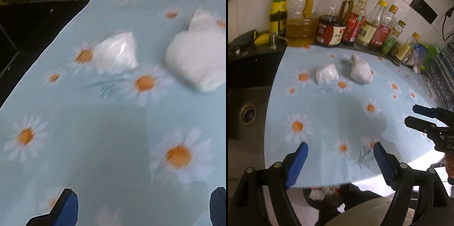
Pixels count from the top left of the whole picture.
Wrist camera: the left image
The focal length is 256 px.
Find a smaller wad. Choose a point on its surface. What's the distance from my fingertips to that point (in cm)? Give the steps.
Where the fingertips would meet: pixel (143, 200), depth ≈ 12.9 cm
Smaller wad: pixel (115, 50), depth ≈ 27.6 cm
Forward = object depth - fingertip depth = 27.6 - 12.9 = 14.7 cm
Right of the fingertips ≈ -3.0 cm
Down from the fingertips ≈ -12.6 cm
Distance = √(forward² + right² + down²) = √(14.7² + (-3.0)² + (-12.6)²) = 19.6 cm
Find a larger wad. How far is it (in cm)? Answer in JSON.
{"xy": [203, 54], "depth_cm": 22.9}
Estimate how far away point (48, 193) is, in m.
0.247
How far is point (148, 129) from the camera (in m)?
0.257
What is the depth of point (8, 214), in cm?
24.5
